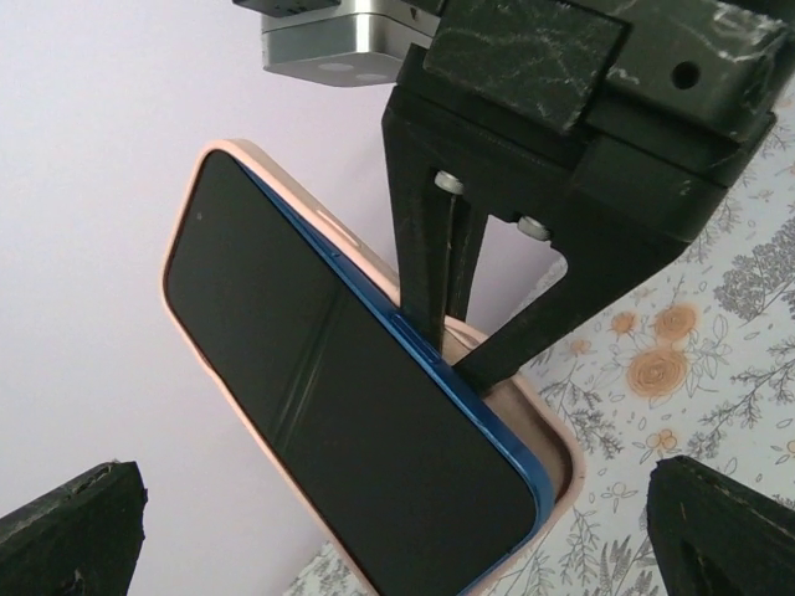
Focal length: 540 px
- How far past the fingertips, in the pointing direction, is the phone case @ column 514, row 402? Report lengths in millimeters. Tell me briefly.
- About 39 mm along the axis.
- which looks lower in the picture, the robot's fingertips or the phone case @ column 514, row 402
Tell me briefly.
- The robot's fingertips are lower in the picture.
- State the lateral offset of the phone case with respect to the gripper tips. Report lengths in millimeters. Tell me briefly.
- 30 mm right.
